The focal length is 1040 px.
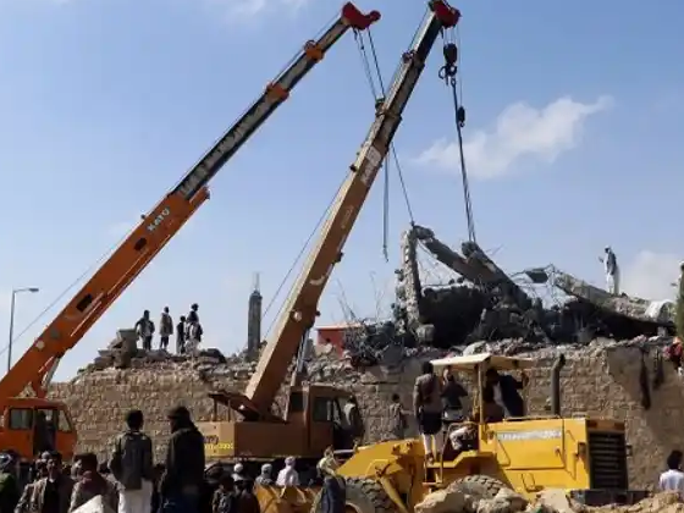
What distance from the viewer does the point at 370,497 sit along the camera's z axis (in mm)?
11726

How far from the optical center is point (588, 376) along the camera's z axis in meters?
18.8

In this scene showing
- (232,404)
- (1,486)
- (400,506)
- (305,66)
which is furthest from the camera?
(305,66)

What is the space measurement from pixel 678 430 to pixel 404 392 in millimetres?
5260

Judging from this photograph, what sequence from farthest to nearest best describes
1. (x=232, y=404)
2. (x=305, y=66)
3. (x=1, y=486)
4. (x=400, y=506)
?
(x=305, y=66), (x=232, y=404), (x=400, y=506), (x=1, y=486)

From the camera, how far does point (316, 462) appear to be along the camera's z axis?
15.7 meters

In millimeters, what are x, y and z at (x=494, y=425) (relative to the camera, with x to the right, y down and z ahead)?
(1686, 1877, 11570)

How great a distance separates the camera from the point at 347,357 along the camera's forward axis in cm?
2238

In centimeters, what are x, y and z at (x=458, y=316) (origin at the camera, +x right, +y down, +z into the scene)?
(265, 138, 2374)

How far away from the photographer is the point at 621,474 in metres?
11.2

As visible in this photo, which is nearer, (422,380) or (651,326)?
(422,380)

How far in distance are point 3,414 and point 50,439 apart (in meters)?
1.18

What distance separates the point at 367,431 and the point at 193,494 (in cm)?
1194

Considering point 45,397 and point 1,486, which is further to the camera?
point 45,397

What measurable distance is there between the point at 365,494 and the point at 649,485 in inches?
303

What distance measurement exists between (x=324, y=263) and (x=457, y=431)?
6229 millimetres

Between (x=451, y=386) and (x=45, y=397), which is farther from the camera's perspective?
(x=45, y=397)

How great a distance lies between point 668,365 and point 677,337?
27.9 inches

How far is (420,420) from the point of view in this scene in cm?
1205

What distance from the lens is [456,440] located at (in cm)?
1181

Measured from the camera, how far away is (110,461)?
345 inches

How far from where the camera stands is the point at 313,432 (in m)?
16.0

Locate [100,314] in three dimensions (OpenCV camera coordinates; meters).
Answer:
(-4.75, 1.14, 20.36)
